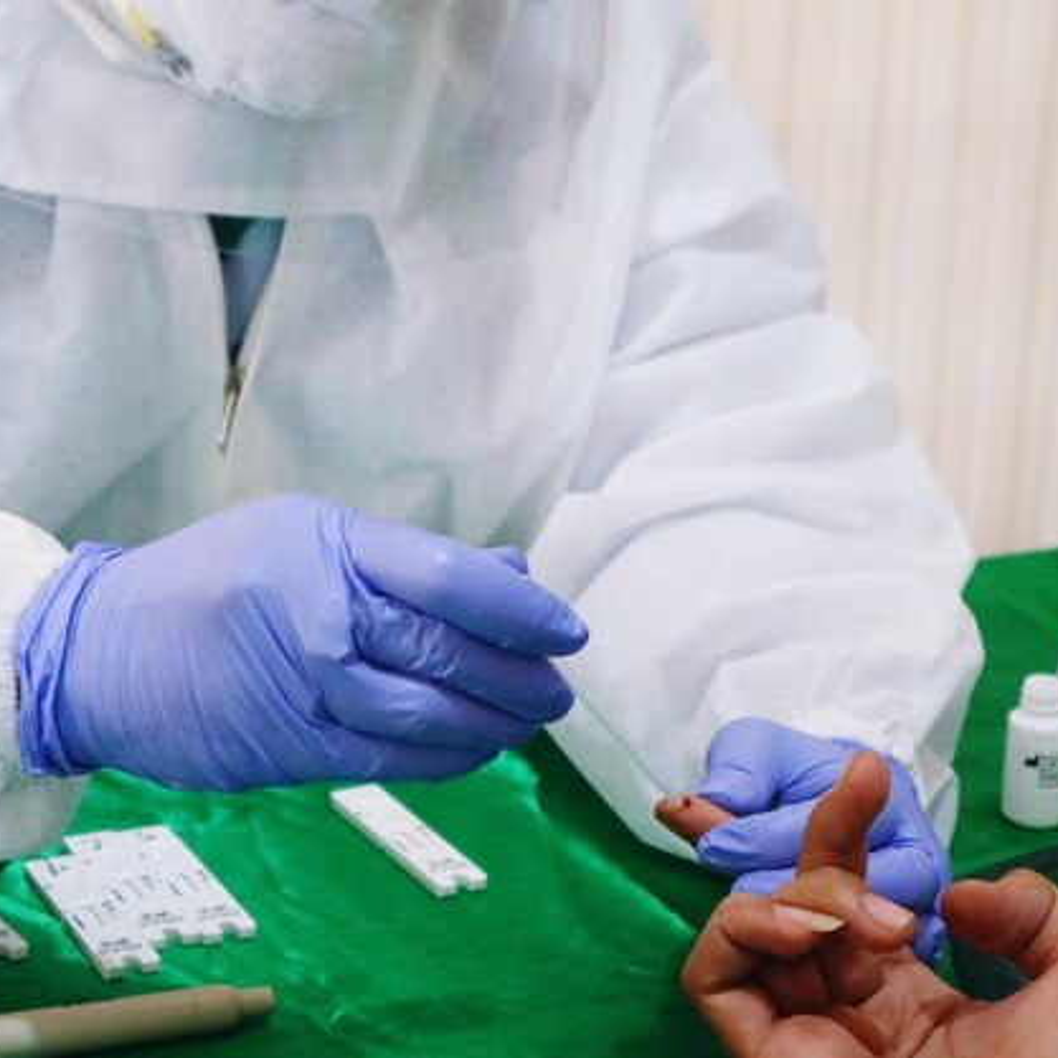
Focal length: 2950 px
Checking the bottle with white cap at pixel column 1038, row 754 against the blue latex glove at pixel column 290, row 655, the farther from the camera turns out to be the bottle with white cap.
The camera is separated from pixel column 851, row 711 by 99.5 cm.
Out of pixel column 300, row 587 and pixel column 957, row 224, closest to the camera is pixel column 300, row 587.
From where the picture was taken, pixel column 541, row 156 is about 104.1 cm away.
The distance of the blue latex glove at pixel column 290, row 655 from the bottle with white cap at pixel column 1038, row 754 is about 31.4 cm.
